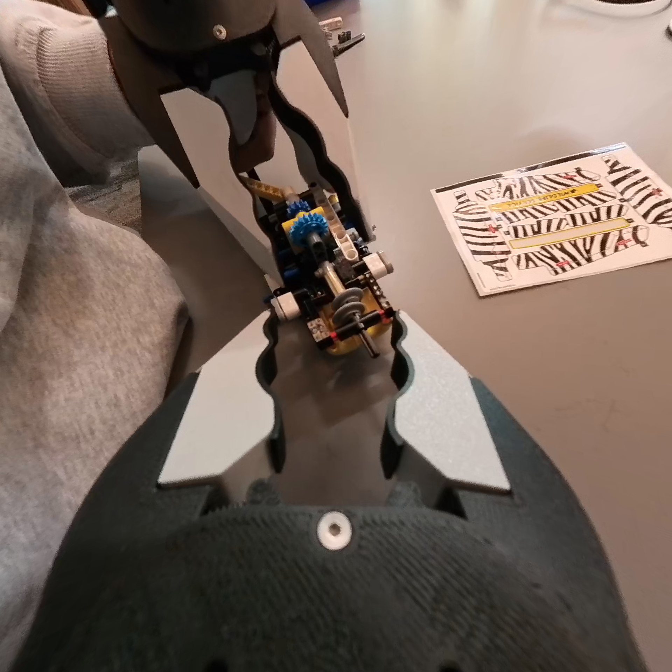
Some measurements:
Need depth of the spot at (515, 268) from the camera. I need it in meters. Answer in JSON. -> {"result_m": 0.184}
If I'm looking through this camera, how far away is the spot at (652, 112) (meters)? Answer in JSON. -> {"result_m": 0.224}
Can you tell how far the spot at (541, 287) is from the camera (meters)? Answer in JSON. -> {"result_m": 0.176}
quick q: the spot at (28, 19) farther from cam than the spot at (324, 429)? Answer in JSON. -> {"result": true}
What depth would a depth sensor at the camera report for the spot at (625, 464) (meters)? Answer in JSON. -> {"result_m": 0.131}
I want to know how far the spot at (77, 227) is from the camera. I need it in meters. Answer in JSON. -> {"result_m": 0.195}
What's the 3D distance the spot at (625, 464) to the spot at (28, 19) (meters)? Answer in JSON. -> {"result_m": 0.434}
